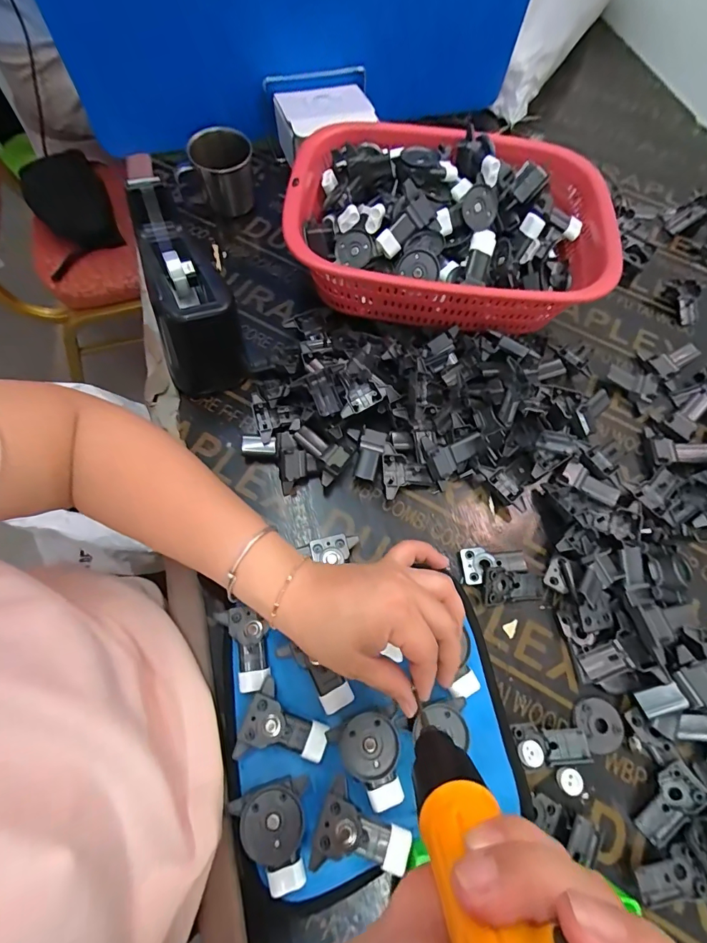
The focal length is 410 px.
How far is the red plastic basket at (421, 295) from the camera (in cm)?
46.5
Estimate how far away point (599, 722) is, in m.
0.333
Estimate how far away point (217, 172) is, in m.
0.488
